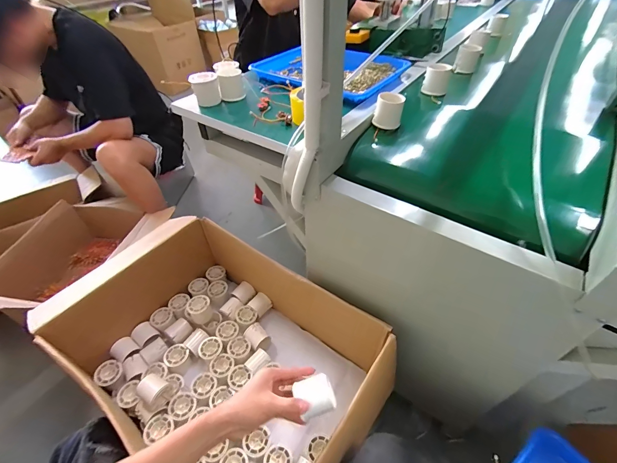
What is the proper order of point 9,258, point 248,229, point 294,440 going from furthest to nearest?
1. point 248,229
2. point 9,258
3. point 294,440

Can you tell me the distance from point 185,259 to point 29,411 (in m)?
0.658

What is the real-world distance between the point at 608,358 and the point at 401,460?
34.3cm

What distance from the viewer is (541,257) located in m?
0.398

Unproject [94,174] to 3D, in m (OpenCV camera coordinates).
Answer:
(-0.978, -0.258, 1.427)

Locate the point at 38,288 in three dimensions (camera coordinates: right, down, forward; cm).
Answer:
(-102.6, 21.5, 119.7)

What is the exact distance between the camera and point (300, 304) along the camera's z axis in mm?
722

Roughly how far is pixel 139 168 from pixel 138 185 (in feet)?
0.295

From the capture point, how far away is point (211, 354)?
2.455ft

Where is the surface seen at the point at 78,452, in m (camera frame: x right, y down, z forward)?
(-0.395, 0.380, 0.541)

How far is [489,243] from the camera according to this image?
1.433ft

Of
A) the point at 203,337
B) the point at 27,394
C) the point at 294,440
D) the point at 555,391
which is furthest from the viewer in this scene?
the point at 27,394

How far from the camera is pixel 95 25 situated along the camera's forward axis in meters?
1.039

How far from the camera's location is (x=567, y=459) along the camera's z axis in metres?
0.514

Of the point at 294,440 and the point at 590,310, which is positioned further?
the point at 294,440

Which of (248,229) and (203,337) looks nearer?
(203,337)

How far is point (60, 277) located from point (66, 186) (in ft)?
1.446

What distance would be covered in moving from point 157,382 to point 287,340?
318 millimetres

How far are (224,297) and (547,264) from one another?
2.462ft

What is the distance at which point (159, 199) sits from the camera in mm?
1249

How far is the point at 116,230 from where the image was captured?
133.7 centimetres

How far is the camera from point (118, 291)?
726 mm

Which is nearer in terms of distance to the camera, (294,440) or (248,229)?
(294,440)
